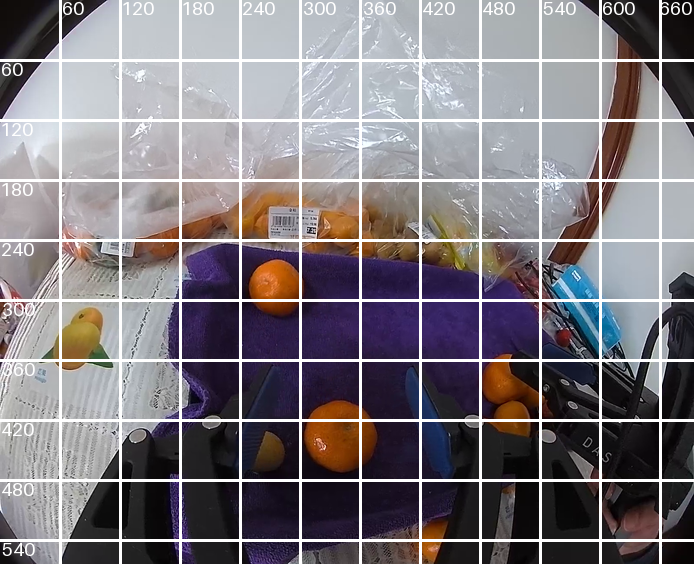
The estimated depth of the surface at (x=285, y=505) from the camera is 4.4 inches.
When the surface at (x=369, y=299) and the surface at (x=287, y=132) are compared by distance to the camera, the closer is the surface at (x=287, y=132).
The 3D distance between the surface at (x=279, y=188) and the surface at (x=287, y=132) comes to 3.8 inches.
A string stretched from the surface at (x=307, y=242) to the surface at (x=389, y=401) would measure 7.2 inches.
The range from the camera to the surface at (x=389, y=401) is 7.1 inches.
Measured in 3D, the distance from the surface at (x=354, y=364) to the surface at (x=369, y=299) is 3.0 inches.
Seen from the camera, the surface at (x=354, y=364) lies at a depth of 7.8 inches.
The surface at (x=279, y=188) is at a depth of 9.6 inches.
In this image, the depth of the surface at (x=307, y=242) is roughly 11.1 inches.
